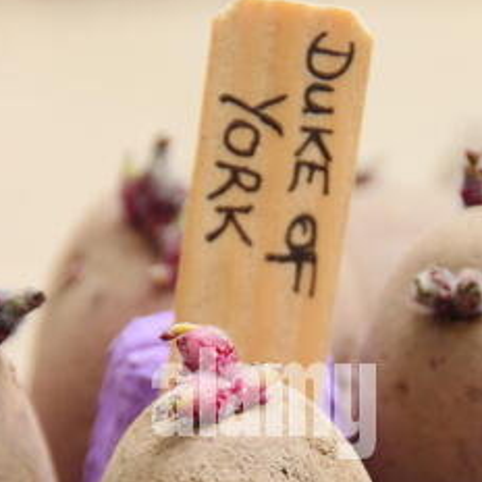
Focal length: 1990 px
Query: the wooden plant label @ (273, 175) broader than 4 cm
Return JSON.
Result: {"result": false}
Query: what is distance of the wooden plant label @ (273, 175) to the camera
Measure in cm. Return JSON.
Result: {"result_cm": 27.7}
